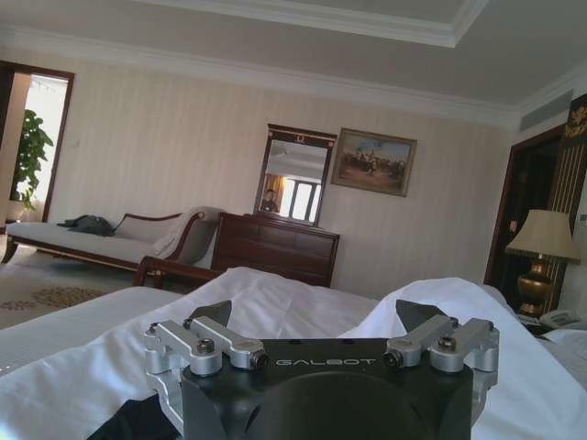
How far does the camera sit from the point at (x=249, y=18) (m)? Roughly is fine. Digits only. 2.9
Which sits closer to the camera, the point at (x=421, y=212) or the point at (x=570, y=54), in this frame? point at (x=570, y=54)
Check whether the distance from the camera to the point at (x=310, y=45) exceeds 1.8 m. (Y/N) Y.
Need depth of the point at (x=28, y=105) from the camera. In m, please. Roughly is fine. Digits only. 4.4
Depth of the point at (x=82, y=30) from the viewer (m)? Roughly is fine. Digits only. 3.7
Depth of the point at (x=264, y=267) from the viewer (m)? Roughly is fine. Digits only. 3.3
